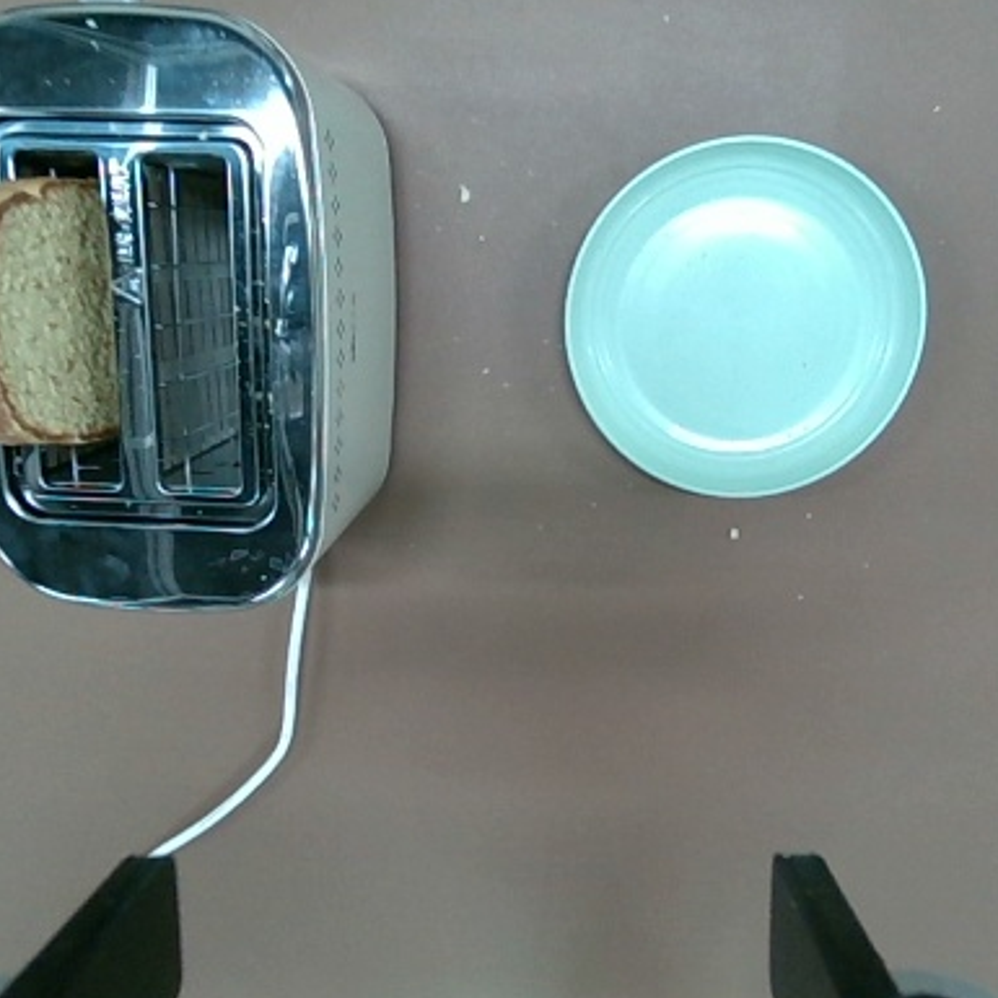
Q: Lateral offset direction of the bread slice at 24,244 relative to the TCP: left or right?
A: Left.
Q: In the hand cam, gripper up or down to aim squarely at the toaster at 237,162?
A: Up.
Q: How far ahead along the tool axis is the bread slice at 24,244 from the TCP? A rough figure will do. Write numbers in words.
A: Twenty-three centimetres.
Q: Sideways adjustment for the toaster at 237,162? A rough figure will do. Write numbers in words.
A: Eleven centimetres left.
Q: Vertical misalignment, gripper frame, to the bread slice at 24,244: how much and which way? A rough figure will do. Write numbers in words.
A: Fourteen centimetres up.
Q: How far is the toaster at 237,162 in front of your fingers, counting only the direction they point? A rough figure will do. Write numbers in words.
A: Twenty-four centimetres.
